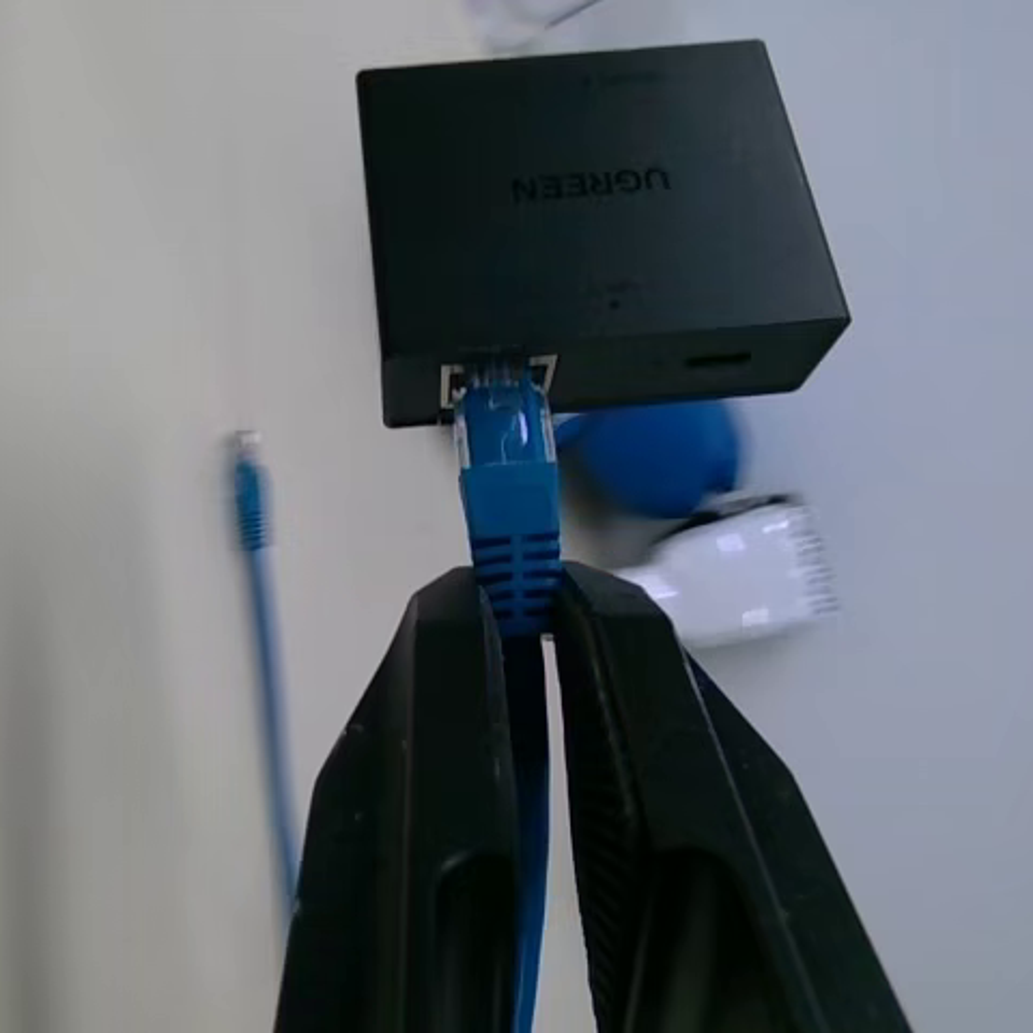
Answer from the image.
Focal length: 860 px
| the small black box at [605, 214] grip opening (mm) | 55 |
